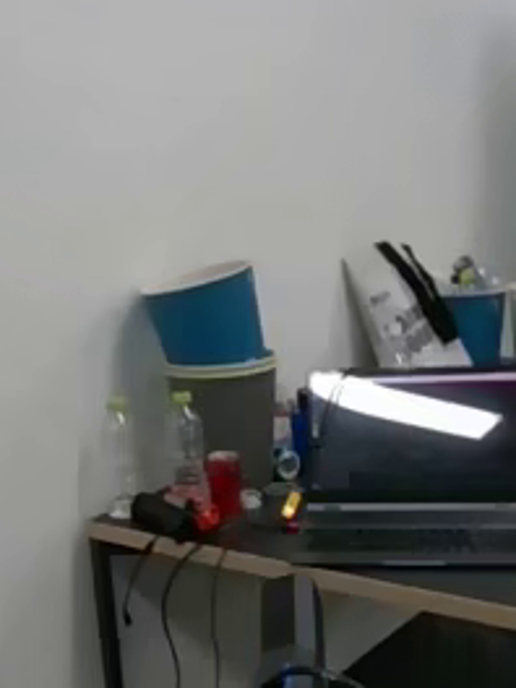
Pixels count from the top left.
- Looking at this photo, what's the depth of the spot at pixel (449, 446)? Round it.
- 168 centimeters.
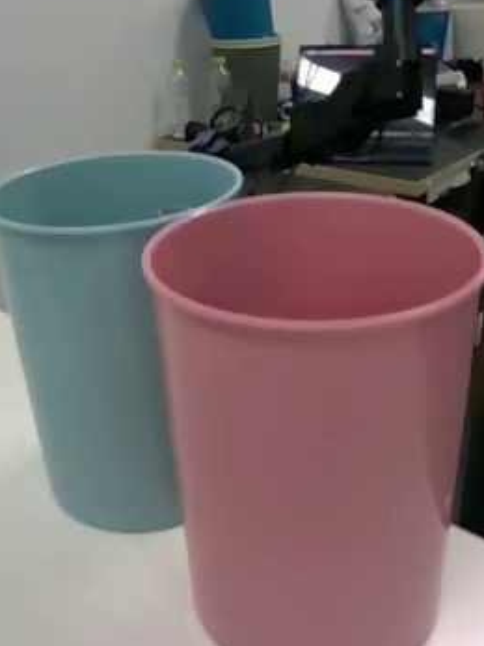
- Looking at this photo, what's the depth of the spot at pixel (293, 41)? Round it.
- 230 centimeters.
